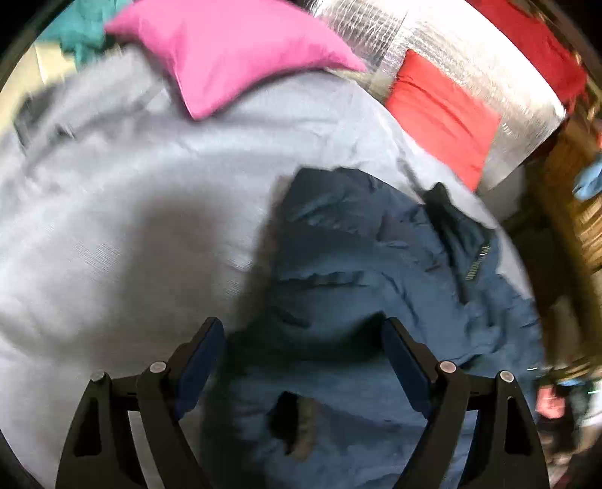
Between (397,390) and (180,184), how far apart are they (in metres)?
0.228

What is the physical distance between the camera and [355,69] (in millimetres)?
336

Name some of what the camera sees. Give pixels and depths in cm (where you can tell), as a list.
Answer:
- silver quilted cushion (452, 45)
- red pillow (444, 113): 48.6 cm
- pink pillow (233, 49)
- wicker basket (587, 226)
- dark navy padded jacket (358, 271): 13.1 cm
- grey bed sheet (132, 188): 15.6 cm

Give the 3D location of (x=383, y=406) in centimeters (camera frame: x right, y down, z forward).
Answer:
(5.0, 9.2, 11.3)

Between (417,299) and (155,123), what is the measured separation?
1.061 feet

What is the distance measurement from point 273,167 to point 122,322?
203 mm

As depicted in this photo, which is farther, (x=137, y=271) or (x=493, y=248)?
(x=493, y=248)

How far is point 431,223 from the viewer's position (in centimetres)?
25.4

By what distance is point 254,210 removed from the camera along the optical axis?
19.5 centimetres

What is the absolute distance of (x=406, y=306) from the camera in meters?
0.132

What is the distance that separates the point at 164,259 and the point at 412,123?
2.070 ft

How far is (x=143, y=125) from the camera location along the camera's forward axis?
19.6 centimetres

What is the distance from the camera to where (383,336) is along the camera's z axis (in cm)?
10.9

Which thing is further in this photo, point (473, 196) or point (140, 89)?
point (473, 196)

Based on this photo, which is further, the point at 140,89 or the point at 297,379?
the point at 140,89

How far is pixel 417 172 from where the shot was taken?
37.5 centimetres

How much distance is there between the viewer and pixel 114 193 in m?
0.147

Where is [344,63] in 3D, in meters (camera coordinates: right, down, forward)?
(0.078, -0.350, 0.304)
